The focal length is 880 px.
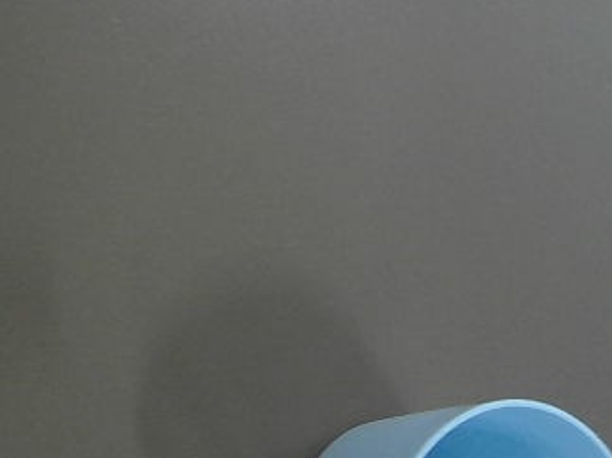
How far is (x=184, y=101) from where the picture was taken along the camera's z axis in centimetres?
29.0

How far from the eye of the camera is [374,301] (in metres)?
0.305

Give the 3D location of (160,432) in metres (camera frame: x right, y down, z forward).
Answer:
(-0.043, 0.060, 0.274)

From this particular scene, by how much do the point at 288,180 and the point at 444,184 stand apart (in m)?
0.060

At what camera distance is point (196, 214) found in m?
0.287

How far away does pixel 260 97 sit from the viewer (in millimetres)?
300

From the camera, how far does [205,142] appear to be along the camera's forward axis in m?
0.291

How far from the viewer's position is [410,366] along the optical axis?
1.006ft

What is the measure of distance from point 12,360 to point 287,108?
11.7cm

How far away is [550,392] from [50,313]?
0.585ft

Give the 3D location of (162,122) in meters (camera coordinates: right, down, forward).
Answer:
(-0.046, -0.035, 0.287)

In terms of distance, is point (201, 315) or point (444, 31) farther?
point (444, 31)

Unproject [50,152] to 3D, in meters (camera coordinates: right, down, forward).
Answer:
(-0.078, -0.024, 0.273)

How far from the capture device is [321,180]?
304 millimetres

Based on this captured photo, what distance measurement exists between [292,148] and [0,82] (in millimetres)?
95

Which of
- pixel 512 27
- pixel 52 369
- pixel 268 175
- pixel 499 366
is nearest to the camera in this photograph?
pixel 52 369

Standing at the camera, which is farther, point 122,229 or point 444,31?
point 444,31

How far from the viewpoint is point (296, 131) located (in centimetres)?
30.3

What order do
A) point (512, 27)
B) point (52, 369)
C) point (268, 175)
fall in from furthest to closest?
1. point (512, 27)
2. point (268, 175)
3. point (52, 369)

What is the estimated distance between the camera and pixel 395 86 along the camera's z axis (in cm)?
31.9

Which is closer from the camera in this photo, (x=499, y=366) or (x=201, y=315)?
(x=201, y=315)

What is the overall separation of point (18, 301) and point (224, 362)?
2.54 inches

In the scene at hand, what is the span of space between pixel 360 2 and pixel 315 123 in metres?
0.051
